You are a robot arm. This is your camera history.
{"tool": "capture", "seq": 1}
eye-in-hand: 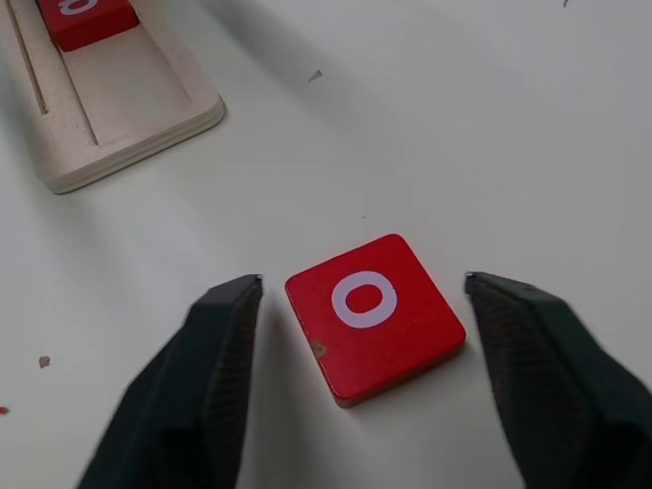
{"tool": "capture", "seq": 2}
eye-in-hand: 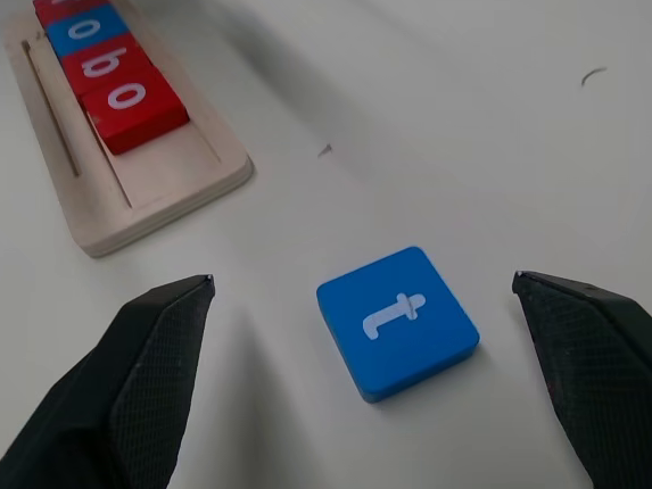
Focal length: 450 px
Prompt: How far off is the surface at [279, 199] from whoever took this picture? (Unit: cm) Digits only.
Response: 15.2

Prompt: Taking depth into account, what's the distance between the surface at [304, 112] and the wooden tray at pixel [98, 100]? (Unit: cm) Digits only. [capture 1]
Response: 7.3

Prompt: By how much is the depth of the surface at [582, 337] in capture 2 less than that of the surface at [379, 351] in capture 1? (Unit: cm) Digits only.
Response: 2.0

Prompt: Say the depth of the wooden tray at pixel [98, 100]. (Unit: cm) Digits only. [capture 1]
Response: 15.7

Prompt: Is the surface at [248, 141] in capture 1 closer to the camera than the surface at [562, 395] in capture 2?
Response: no

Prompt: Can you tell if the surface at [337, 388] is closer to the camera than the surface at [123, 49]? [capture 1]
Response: yes

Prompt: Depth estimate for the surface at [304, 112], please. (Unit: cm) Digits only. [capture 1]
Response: 15.4

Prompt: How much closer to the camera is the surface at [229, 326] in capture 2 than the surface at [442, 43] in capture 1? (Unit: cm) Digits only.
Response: 4.3

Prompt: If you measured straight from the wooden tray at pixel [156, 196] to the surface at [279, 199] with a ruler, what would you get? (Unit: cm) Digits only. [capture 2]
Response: 4.2

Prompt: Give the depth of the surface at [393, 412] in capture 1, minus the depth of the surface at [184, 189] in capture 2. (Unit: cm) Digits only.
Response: -5.0

